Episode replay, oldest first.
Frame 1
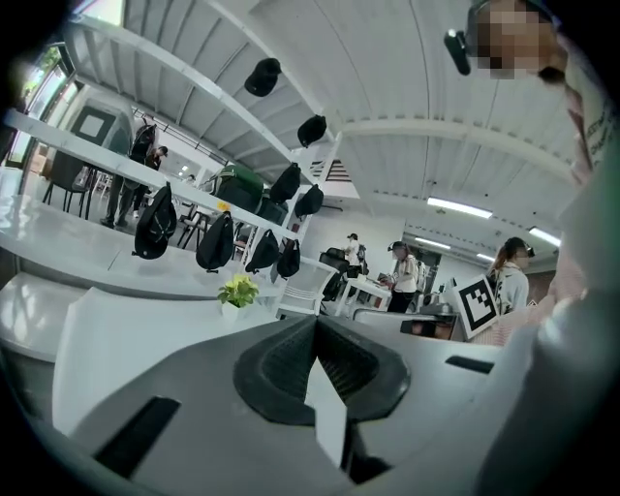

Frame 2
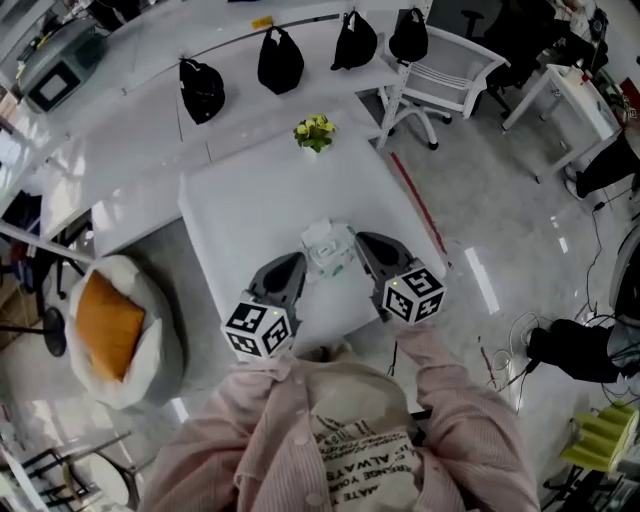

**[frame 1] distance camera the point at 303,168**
Roughly 3 ft.

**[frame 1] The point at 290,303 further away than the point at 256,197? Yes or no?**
Yes.

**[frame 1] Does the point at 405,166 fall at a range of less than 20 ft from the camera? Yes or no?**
Yes.

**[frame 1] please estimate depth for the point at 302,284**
Roughly 4 ft.

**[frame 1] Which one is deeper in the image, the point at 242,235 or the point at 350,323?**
The point at 242,235.

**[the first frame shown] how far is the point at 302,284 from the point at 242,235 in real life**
Roughly 3 ft.

